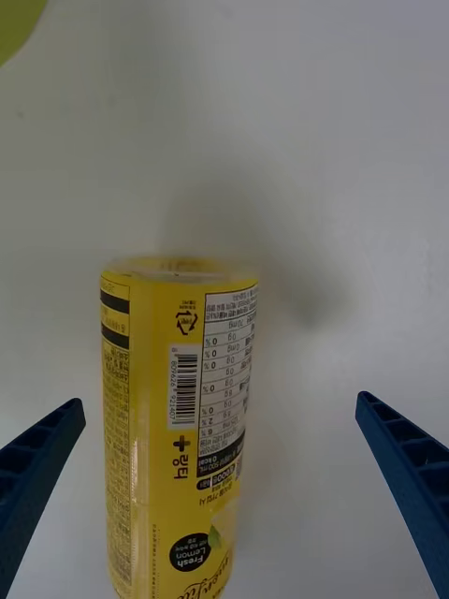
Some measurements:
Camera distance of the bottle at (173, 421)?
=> Around 0.133 m.
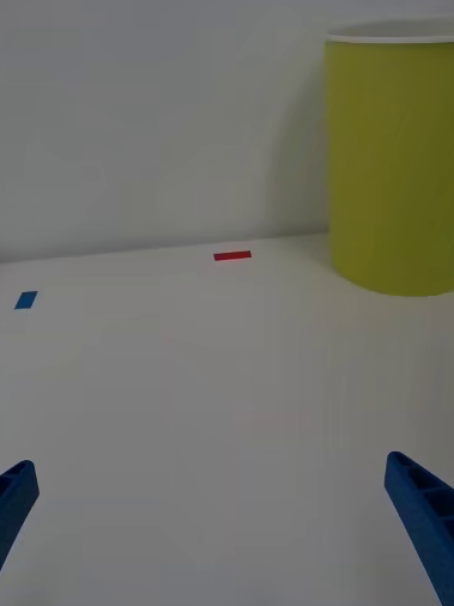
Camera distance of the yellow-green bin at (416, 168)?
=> Around 0.408 m.
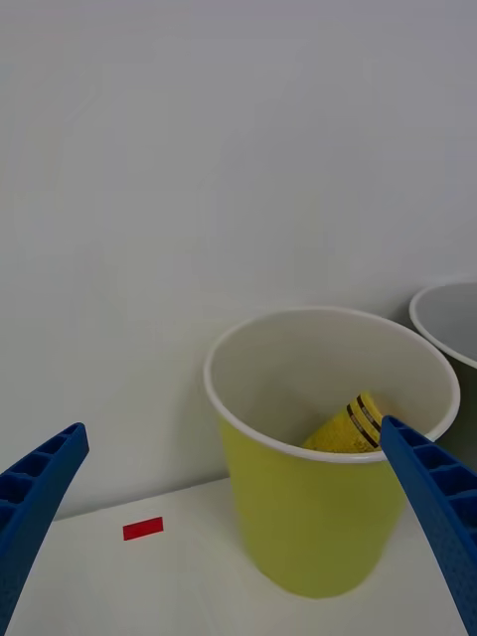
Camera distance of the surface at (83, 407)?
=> Around 0.419 m.
